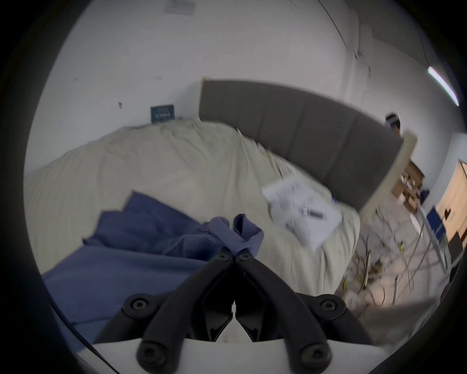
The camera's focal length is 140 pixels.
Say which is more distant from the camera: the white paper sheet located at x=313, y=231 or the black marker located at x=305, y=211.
The black marker is the more distant one.

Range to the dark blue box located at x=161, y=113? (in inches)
Approximately 32.8 inches.

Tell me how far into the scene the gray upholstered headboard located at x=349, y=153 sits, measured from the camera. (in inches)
11.3 inches.

